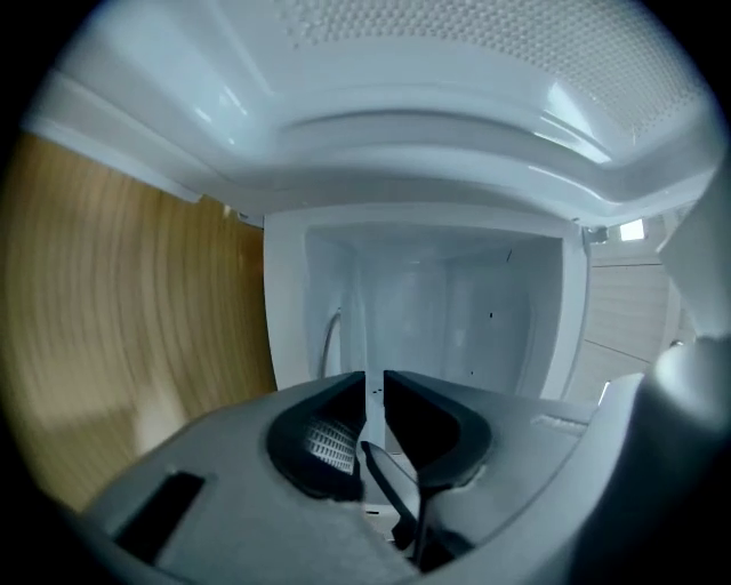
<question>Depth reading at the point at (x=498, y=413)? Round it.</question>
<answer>0.05 m</answer>
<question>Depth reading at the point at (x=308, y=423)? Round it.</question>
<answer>0.05 m</answer>
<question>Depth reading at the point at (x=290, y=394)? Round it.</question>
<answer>0.07 m</answer>
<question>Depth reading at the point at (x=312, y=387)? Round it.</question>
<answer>0.08 m</answer>
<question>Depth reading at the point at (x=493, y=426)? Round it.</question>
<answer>0.04 m</answer>
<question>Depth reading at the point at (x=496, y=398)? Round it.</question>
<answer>0.06 m</answer>
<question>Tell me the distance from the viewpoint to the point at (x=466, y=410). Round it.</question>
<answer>0.05 m</answer>
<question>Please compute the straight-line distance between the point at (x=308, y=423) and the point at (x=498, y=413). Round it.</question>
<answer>0.07 m</answer>
